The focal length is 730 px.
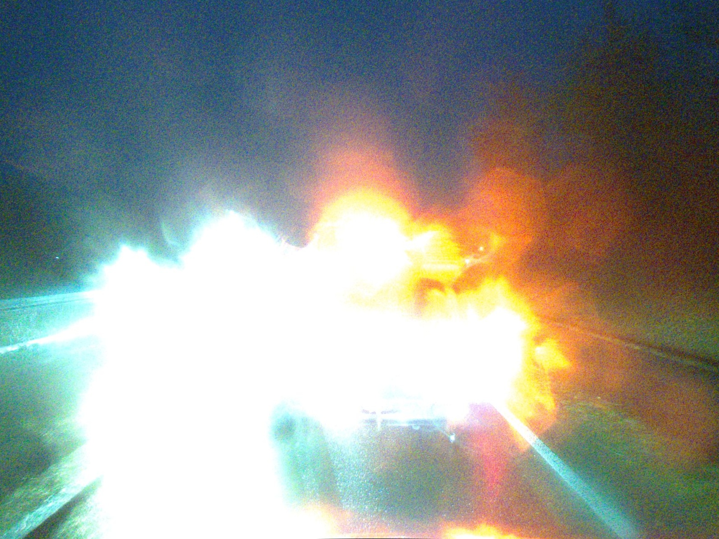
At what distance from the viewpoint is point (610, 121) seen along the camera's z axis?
949 inches

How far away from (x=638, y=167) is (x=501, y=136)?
47.1 ft

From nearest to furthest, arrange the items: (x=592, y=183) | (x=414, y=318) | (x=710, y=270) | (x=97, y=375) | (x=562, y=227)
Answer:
1. (x=414, y=318)
2. (x=97, y=375)
3. (x=710, y=270)
4. (x=592, y=183)
5. (x=562, y=227)

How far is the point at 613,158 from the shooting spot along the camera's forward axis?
24.4 meters

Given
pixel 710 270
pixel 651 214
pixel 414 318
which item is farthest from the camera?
pixel 651 214

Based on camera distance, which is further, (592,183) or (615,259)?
(592,183)

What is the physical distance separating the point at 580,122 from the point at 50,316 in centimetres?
1781

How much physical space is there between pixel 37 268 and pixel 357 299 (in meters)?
34.1

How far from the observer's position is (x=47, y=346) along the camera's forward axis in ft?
42.3

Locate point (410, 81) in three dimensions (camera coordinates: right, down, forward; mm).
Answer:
(352, -1250, 5048)

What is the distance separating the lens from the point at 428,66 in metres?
5.18

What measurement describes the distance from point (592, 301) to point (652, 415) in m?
16.6

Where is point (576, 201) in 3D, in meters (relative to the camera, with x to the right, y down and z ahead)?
(8.97, -2.67, 29.76)

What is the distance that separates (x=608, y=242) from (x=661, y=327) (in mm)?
8217

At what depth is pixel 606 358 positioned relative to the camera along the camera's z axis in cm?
1122

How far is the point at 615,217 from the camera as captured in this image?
983 inches

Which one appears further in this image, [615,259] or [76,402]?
[615,259]

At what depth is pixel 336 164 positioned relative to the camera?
5.22m

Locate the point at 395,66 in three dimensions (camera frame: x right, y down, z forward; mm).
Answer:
(258, -1396, 5230)

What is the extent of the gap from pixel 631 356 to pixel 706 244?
287 inches

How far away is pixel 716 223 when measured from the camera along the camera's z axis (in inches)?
703

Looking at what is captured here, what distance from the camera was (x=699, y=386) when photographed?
8.72m

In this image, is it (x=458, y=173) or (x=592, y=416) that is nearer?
(x=458, y=173)
